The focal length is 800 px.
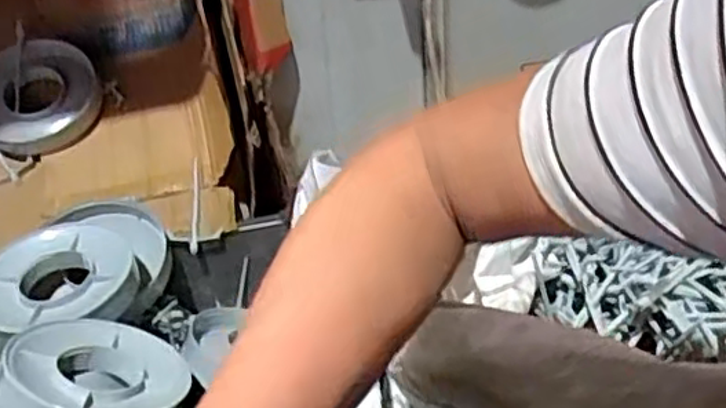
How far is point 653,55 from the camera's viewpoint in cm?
27.1

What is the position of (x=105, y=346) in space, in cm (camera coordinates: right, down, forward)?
(-24.5, 13.5, 79.6)

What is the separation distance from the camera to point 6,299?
0.874 metres

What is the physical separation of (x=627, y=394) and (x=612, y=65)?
0.291m

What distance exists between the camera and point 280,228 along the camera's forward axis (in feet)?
3.425

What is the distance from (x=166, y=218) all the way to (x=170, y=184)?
63mm

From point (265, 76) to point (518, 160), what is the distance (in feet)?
2.016

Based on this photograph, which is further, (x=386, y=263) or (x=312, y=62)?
(x=312, y=62)

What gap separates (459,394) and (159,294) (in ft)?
1.709

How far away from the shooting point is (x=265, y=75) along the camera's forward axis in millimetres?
915

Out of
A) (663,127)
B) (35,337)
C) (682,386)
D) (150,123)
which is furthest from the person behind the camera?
(150,123)

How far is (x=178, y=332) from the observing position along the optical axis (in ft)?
3.212

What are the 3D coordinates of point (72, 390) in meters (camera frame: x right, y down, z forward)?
(-0.248, 0.159, 0.717)

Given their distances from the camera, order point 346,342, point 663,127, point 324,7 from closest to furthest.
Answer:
point 663,127
point 346,342
point 324,7

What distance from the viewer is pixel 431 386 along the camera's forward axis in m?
0.583

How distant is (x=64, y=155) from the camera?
3.624 feet

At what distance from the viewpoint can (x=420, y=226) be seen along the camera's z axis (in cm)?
34.0

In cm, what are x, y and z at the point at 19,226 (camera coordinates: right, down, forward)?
(-43.7, 2.7, 106.0)

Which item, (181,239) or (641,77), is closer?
(641,77)

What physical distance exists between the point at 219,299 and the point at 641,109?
89.9cm

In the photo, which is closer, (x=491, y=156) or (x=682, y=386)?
(x=491, y=156)

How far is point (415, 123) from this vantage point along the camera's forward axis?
0.368m

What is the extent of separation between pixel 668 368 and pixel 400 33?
26.08 inches
